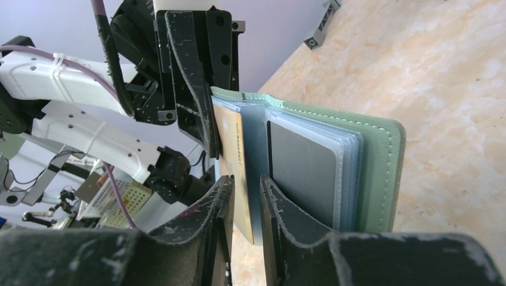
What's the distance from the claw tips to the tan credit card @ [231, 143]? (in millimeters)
That's about 25 millimeters.

